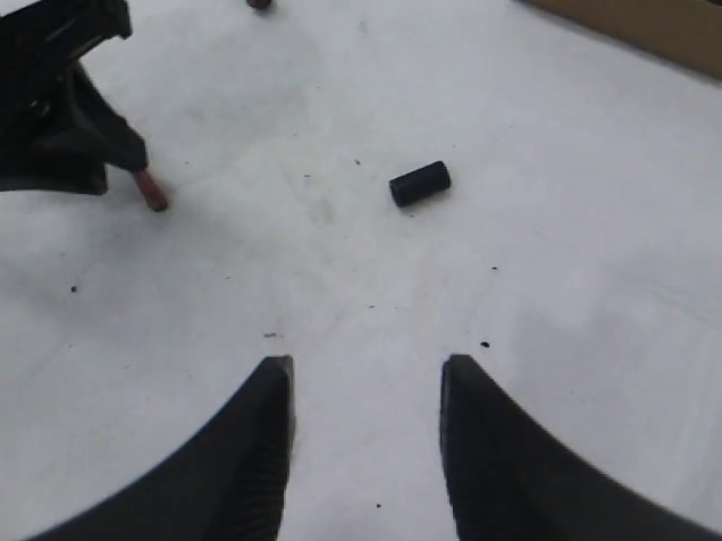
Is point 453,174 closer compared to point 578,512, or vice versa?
point 578,512

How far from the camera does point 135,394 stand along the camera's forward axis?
12.37 inches

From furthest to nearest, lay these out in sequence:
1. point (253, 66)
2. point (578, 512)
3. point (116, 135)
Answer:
point (253, 66) → point (116, 135) → point (578, 512)

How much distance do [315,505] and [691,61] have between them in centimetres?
34.3

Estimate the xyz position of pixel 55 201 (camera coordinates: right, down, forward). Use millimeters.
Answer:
(-191, -43, 349)

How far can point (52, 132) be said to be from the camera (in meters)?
0.247

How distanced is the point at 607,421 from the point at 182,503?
279 mm

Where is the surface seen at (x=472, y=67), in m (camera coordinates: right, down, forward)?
(0.073, -0.134, 0.360)

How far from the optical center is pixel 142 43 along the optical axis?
37.7 centimetres

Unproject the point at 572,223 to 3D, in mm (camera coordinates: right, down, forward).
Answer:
(125, -28, 328)

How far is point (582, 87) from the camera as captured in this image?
0.352 meters

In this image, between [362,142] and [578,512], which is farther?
[362,142]

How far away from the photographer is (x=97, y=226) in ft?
1.126

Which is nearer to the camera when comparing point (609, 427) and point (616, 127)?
point (609, 427)

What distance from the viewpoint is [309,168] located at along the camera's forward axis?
1.136 feet

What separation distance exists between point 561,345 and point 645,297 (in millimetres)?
56

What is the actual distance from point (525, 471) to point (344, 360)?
24.0 centimetres

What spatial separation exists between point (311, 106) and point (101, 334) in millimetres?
188

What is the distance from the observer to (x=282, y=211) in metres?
0.339

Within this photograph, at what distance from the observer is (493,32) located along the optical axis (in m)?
0.366

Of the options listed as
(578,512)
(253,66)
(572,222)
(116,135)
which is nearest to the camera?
(578,512)

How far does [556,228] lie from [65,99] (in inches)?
10.44

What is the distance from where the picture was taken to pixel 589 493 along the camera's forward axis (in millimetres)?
71
